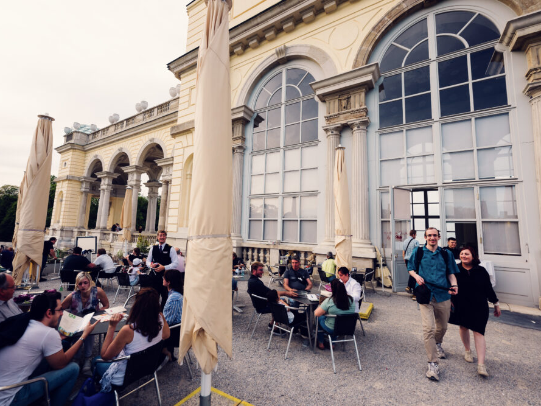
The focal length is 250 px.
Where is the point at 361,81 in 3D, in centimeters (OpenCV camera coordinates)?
(300, -403, 831)

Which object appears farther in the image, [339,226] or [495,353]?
[339,226]

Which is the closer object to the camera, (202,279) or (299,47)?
(202,279)

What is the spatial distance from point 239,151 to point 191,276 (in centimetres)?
907

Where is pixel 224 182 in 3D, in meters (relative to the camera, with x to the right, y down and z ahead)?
(-0.43, -0.19, 2.28)

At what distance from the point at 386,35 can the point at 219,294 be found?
10.2 metres

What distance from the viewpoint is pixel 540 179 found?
607 centimetres

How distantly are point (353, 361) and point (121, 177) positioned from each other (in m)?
28.3

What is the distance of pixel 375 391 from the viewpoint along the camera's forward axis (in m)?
2.91

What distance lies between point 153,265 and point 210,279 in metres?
3.21

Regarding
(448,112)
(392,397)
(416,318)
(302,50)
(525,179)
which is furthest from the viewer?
(302,50)

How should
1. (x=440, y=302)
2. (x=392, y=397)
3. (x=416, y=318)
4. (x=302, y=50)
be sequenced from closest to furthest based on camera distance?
(x=392, y=397) < (x=440, y=302) < (x=416, y=318) < (x=302, y=50)

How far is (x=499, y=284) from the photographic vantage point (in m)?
6.39

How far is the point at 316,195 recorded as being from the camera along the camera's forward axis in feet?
30.0

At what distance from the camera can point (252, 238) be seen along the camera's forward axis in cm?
1035

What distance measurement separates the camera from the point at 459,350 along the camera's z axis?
390cm

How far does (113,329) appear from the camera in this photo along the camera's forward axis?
96.7 inches

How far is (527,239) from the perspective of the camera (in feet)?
20.3

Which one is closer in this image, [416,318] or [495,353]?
[495,353]

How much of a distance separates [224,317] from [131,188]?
56.0ft

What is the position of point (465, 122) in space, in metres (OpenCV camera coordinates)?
(5.60, -2.32, 7.34)

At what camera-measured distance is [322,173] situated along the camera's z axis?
909cm

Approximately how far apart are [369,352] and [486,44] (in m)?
8.84
